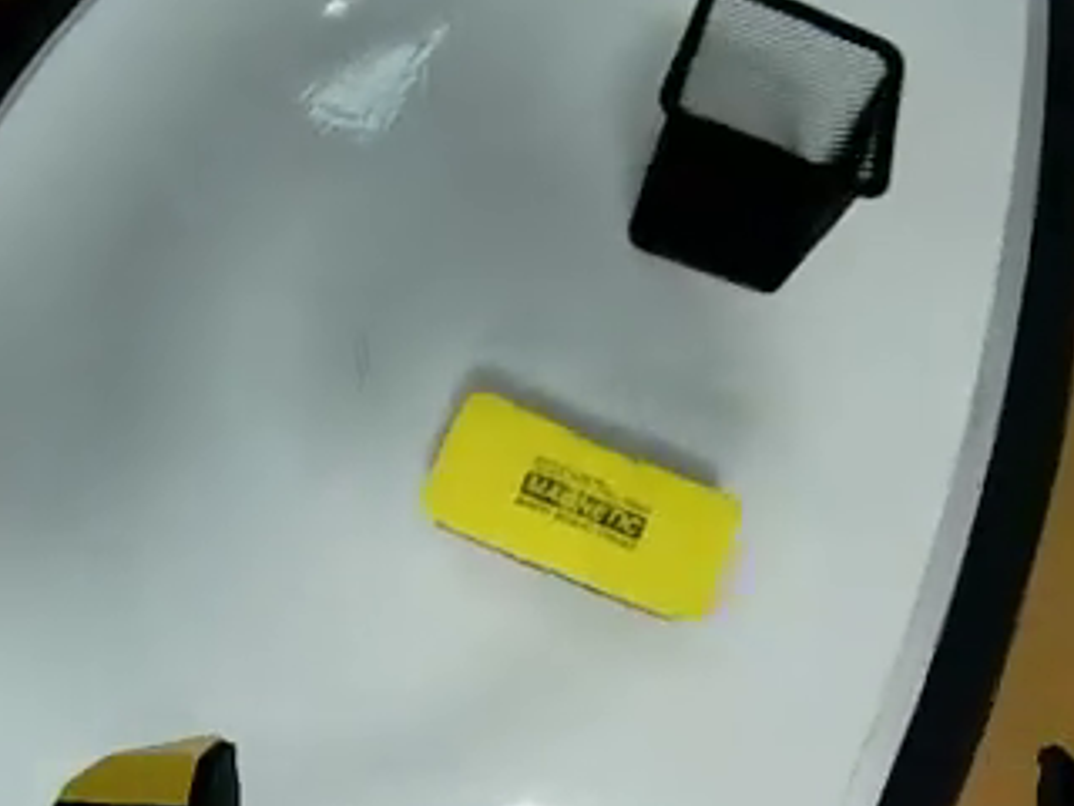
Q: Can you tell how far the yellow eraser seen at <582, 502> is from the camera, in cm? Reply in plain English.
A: In camera coordinates, the yellow eraser seen at <582, 502> has a depth of 24.6 centimetres.
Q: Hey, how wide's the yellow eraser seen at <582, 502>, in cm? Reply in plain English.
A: Side to side, the width of the yellow eraser seen at <582, 502> is about 4.7 centimetres.
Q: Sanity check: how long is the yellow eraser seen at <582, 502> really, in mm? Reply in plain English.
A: The length of the yellow eraser seen at <582, 502> is about 113 millimetres.
